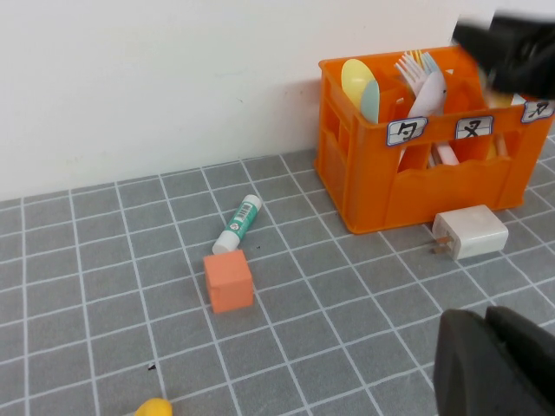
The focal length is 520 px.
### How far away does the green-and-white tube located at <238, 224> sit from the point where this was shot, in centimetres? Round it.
53

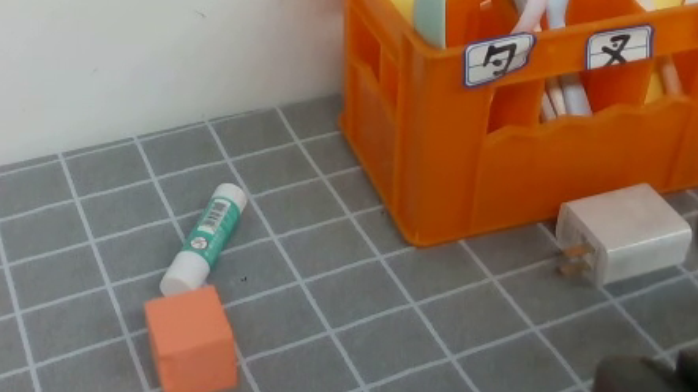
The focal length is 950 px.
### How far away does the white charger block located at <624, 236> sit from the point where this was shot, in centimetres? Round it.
52

